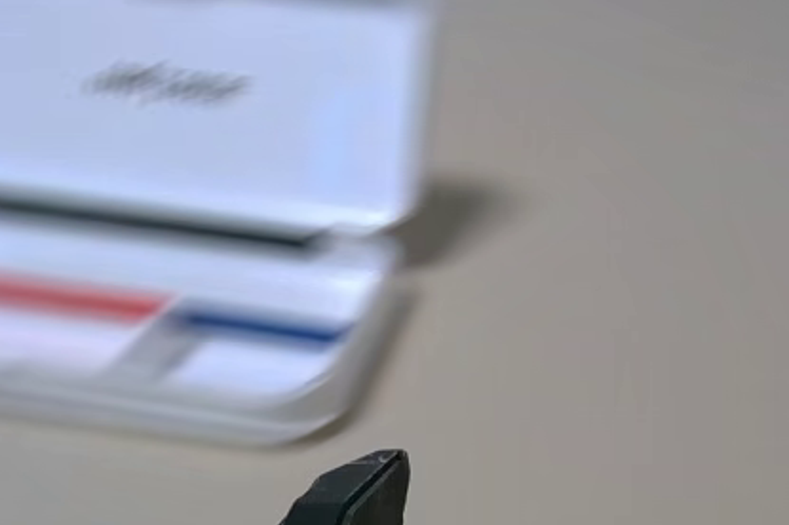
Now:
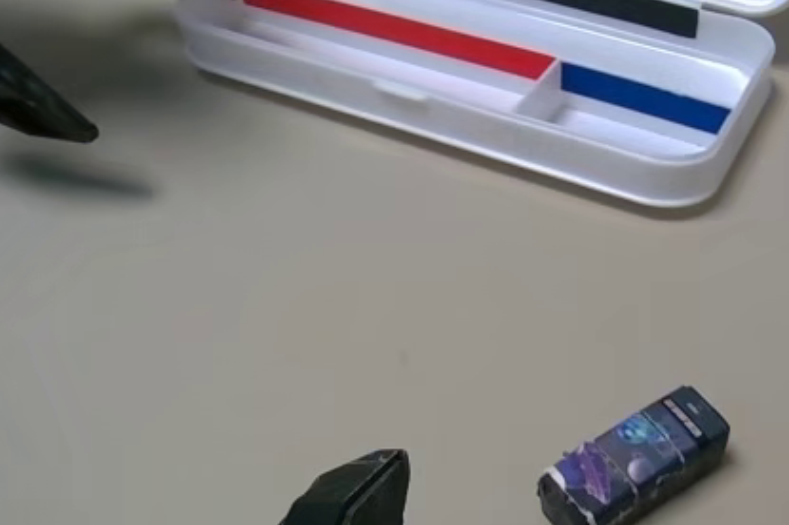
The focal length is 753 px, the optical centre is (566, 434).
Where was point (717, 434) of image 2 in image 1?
out of view
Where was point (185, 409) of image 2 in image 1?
out of view
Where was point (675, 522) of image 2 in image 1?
out of view
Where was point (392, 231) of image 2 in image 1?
out of view
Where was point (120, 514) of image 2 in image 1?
out of view
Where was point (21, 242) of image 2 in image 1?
out of view
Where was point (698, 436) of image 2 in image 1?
out of view
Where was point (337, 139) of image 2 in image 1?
out of view
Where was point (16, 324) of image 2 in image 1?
out of view
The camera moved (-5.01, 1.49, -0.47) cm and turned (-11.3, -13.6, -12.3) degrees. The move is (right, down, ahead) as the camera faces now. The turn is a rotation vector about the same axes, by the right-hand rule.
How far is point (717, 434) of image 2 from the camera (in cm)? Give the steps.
In image 1: out of view, so can't triangulate
Depth ~ 16.8 cm
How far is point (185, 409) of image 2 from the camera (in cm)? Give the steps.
In image 1: out of view, so can't triangulate
Depth ~ 18.6 cm
